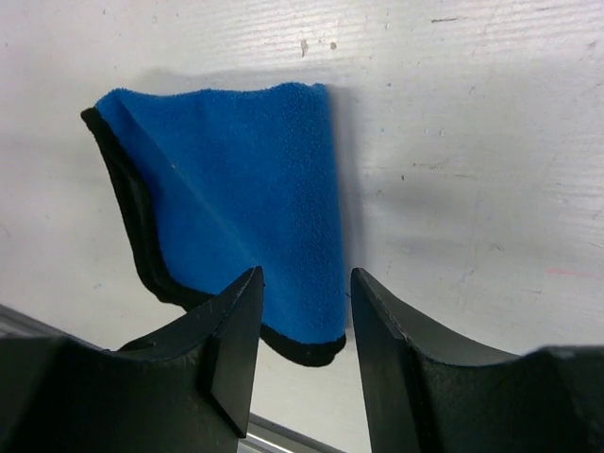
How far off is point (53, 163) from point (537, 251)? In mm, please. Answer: 351 millimetres
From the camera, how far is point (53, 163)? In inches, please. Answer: 12.0 inches
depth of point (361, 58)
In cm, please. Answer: 16.5 centimetres
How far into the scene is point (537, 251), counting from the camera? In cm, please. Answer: 16.1 centimetres
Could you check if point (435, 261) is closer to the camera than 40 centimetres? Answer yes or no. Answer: yes
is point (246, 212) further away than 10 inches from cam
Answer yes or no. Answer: no
